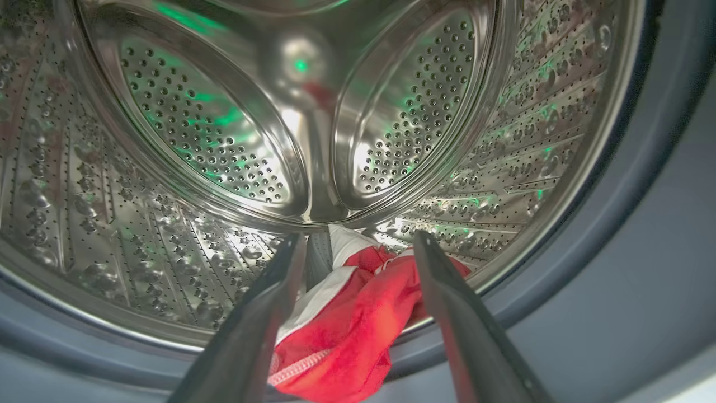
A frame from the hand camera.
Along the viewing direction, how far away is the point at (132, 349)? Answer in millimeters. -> Roughly 150 millimeters from the viewpoint.
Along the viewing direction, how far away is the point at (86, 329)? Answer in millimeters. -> Roughly 137 millimeters from the viewpoint.
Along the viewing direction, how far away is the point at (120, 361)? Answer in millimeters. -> Roughly 144 millimeters from the viewpoint.
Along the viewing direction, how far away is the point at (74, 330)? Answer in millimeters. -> Roughly 133 millimeters from the viewpoint.
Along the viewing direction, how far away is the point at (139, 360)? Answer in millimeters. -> Roughly 150 millimeters from the viewpoint.
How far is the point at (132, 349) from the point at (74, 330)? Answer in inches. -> I'd say 1.2 inches.
